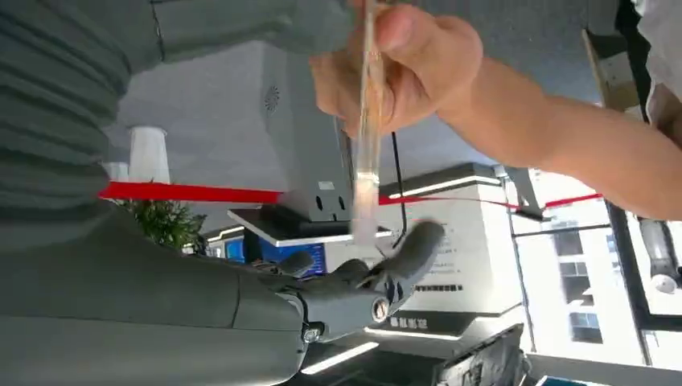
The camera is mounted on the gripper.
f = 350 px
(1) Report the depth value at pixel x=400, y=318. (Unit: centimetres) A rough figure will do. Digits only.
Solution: 584
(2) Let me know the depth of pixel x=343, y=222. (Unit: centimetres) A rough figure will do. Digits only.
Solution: 116
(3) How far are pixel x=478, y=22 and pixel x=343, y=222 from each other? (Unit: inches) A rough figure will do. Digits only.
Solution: 57
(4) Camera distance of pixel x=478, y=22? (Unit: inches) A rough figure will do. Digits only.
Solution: 73
